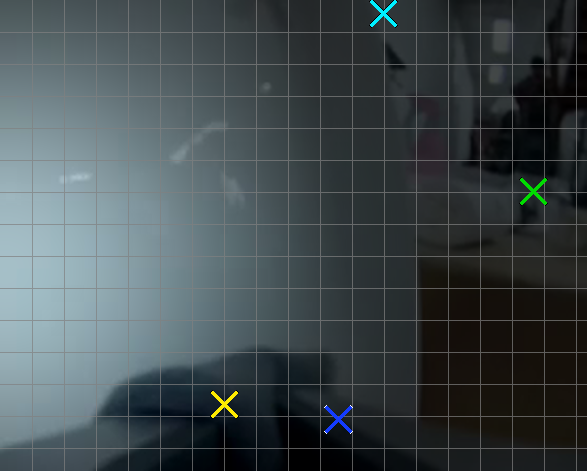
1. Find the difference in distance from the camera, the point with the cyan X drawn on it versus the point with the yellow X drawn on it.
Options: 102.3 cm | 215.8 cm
102.3 cm
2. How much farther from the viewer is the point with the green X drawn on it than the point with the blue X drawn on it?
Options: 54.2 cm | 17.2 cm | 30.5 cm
30.5 cm
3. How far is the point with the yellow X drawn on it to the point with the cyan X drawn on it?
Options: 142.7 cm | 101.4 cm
142.7 cm
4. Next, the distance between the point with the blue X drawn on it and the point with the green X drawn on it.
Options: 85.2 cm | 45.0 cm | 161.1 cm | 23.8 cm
45.0 cm
